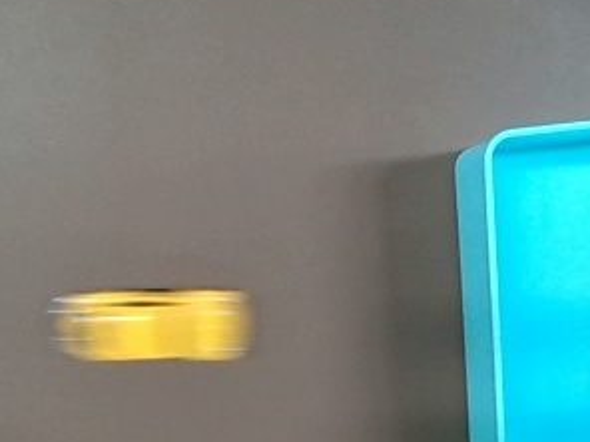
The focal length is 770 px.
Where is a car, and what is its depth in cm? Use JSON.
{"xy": [152, 327], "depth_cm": 52.0}
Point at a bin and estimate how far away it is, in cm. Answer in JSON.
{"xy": [491, 441], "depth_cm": 44.2}
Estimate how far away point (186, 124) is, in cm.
49.4
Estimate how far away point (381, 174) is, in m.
0.504
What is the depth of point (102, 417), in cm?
53.2
